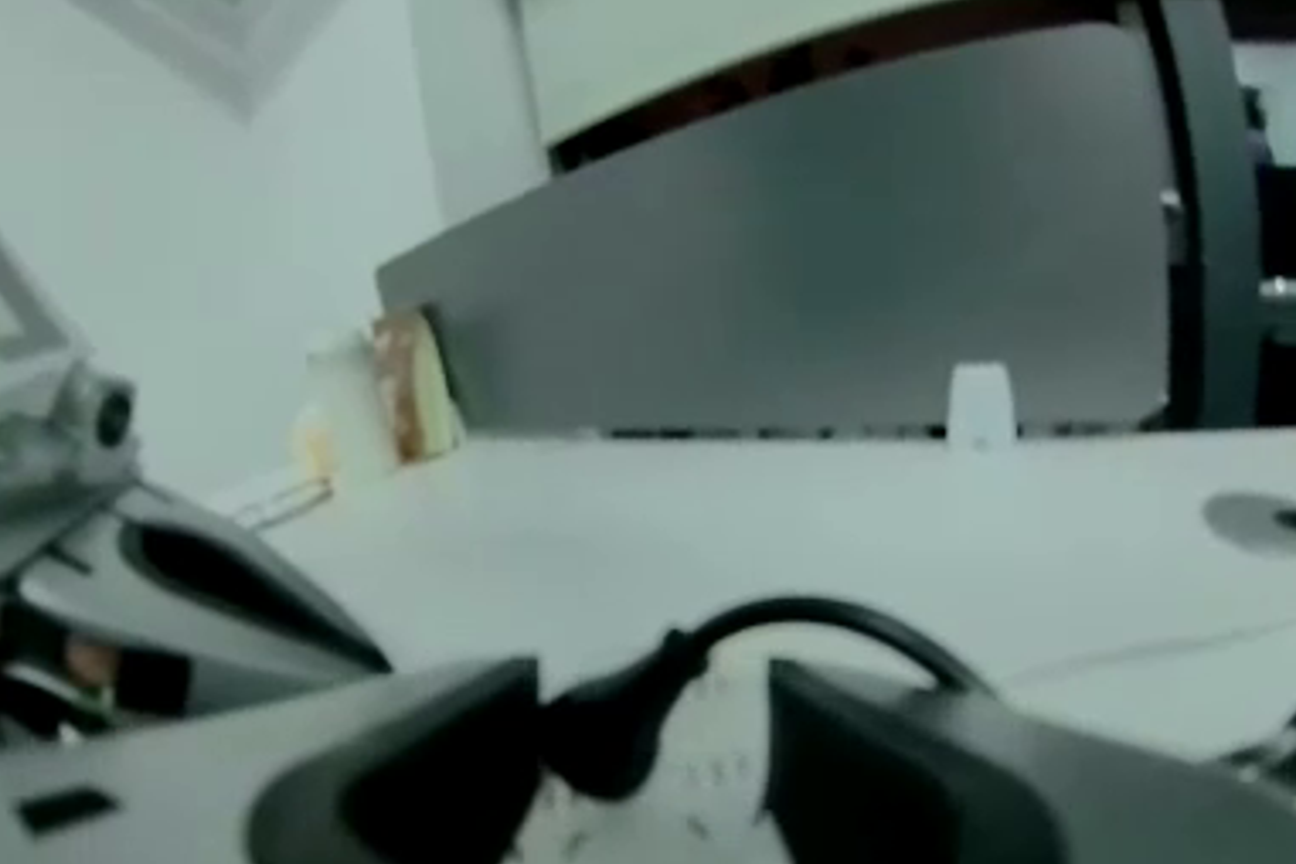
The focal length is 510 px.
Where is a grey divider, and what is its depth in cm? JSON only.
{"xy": [794, 263], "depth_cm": 33.8}
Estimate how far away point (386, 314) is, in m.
0.64
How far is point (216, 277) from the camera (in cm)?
99.5
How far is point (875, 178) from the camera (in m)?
0.29
